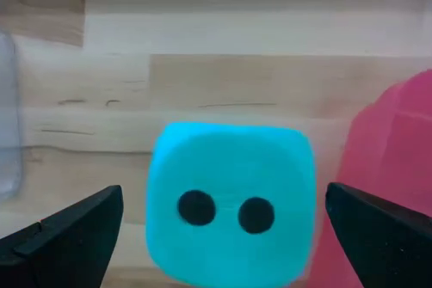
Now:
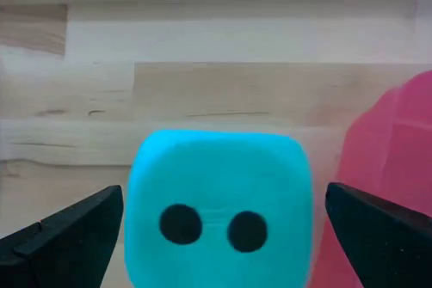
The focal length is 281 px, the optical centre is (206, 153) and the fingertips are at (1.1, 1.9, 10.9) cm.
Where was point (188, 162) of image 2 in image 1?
[203, 153]
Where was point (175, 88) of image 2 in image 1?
[188, 79]
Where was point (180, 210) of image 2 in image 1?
[196, 195]
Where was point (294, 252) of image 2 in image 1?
[298, 234]
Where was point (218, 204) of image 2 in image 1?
[229, 190]
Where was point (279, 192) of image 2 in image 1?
[284, 180]
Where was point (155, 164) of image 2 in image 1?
[172, 154]
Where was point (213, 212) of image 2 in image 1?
[225, 198]
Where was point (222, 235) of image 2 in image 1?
[233, 218]
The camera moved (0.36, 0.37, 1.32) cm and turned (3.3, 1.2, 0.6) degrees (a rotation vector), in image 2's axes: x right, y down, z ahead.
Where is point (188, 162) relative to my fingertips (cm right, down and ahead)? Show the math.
Same point in image 1: (203, 153)
Lens distortion: small
With the camera's turn undone = (203, 153) rotated by (-3.3, -1.2, -0.6) degrees = (197, 169)
Disparity in x = 197 − 188 = 9 px, too small to triangulate
Depth ≈ 11.7 cm
Right of the camera = (x − centre x) × depth / focal length = (188 − 206) × 11.7 / 281 = -0.7 cm
Down from the camera = (y − centre y) × depth / focal length = (162 − 153) × 11.7 / 281 = 0.4 cm
From the fingertips = (right, down, depth) − fingertips = (-0.7, 0.4, 11.7) − (1.1, 1.9, 10.9) = (-1.8, -1.5, 0.8) cm
Is that point where the fingertips would close? maybe
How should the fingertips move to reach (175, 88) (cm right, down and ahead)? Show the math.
Same point in image 1: (188, 79)
Lens distortion: small
With the camera's turn undone = (188, 79) rotated by (-3.3, -1.2, -0.6) degrees = (182, 96)
Disparity in y = 96 − 88 = 8 px, too small to triangulate
Depth ≈ 20.0 cm
Right of the camera = (x − centre x) × depth / focal length = (175 − 206) × 20.0 / 281 = -2.2 cm
Down from the camera = (y − centre y) × depth / focal length = (88 − 153) × 20.0 / 281 = -4.6 cm
From the fingertips = (right, down, depth) − fingertips = (-2.2, -4.6, 20.0) − (1.1, 1.9, 10.9) = (-3.3, -6.5, 9.1) cm
Is that point where the fingertips would close? no
